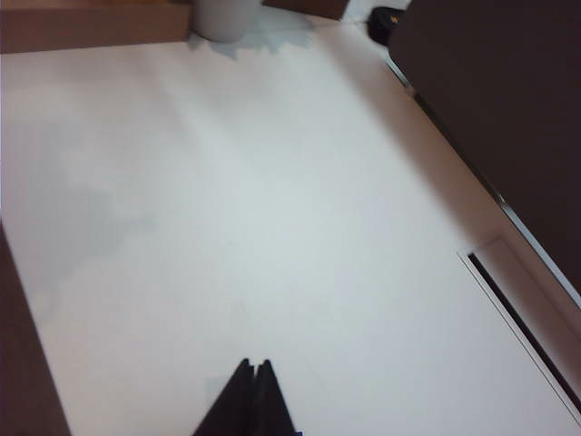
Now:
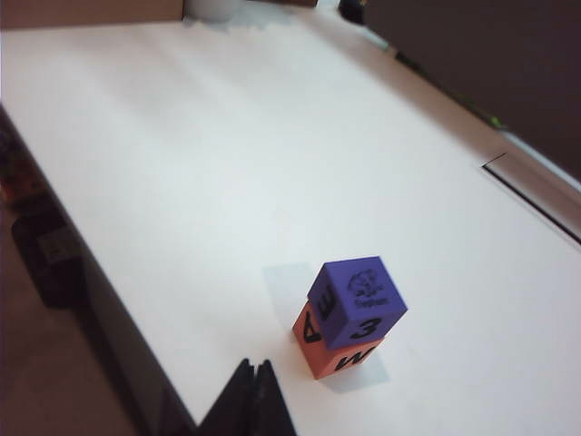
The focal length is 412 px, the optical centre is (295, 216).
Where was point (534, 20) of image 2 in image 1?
[559, 112]
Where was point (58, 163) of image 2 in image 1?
[23, 235]
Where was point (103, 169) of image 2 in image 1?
[67, 244]
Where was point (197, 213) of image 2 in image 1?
[152, 303]
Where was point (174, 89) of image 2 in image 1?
[160, 137]
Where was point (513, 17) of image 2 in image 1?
[538, 101]
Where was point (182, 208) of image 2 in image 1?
[138, 297]
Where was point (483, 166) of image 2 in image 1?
[470, 255]
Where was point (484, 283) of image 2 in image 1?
[426, 404]
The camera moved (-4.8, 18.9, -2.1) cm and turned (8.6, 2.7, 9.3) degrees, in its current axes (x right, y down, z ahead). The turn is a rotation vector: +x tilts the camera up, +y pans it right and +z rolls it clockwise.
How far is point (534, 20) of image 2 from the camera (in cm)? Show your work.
In image 1: (559, 112)
Lens distortion: small
Without the rotation = (559, 112) rotated by (-8.6, -2.7, -9.3) degrees = (511, 141)
Shift in y = 141 - 20 = 121 px
Pixels from centre = 141 - 216 = -75 px
Depth = (focal length * move down - pixels from centre * move ahead) / shift = (412 * 18.9 - (-75) * (-2.1)) / 121 = (7786.8 - 157.5) / 121 = 7629.3 / 121 = 63.1 cm
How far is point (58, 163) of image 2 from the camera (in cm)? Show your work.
In image 1: (23, 235)
Lens distortion: small
Without the rotation = (23, 235) rotated by (-8.6, -2.7, -9.3) degrees = (-1, 348)
Shift in y = 348 - 163 = 185 px
Pixels from centre = 348 - 216 = 132 px
Depth = (focal length * move down - pixels from centre * move ahead) / shift = (412 * 18.9 - 132 * (-2.1)) / 185 = (7786.8 - (-277.2)) / 185 = 8064 / 185 = 43.6 cm
